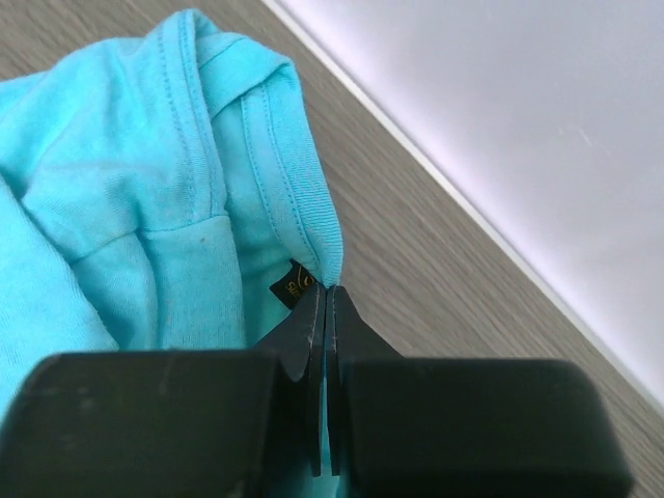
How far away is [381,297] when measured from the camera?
16.2cm

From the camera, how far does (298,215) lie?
13.5 cm

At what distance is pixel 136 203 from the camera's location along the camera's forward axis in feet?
0.381

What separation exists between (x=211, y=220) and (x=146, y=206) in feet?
0.060

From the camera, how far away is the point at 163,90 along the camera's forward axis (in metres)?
0.121

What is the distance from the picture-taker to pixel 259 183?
0.135 metres

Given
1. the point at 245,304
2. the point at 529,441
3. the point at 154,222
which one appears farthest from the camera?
the point at 245,304

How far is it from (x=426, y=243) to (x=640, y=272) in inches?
3.87

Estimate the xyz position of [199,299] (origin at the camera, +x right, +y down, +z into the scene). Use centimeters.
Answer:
(-4.0, 1.5, 12.1)

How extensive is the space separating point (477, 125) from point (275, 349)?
0.432 ft

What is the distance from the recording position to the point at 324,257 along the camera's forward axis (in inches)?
5.37

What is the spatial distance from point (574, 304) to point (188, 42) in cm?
20.5

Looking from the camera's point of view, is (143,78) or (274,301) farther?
(274,301)

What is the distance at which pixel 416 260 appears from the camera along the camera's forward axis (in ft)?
0.559

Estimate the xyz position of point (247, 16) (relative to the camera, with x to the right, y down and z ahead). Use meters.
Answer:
(-0.033, -0.090, 0.156)

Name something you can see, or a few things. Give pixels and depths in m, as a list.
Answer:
- small dark label (294, 280): 0.140 m

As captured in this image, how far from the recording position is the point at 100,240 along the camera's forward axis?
0.364 ft

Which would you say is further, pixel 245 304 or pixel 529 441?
pixel 245 304
